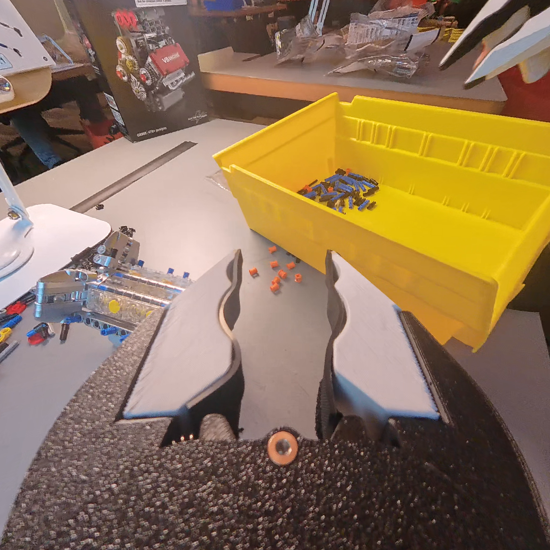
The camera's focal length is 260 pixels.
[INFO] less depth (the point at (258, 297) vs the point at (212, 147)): the point at (258, 297)
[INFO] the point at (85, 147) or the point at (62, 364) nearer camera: the point at (62, 364)
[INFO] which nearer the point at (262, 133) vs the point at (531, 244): the point at (531, 244)
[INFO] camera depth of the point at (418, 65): 52 cm
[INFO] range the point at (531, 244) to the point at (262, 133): 29 cm
